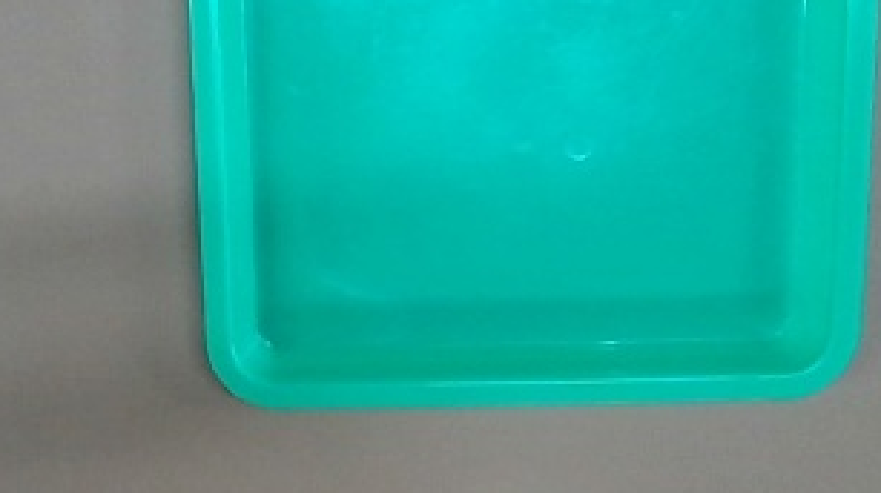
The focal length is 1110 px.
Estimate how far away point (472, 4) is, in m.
0.56
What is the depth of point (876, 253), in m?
0.58
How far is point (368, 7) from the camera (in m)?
0.57
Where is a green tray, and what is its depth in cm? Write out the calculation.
Position in the image: (538, 130)
Edge pixels: (198, 153), (872, 130)
Size in the image = sqrt((872 - 198)**2 + (153 - 130)**2) = 674 px
Actual size ~ 33.3 cm
Distance = focal length * actual size / size in the image = 1110 * 33.3 / 674 = 54.8 cm
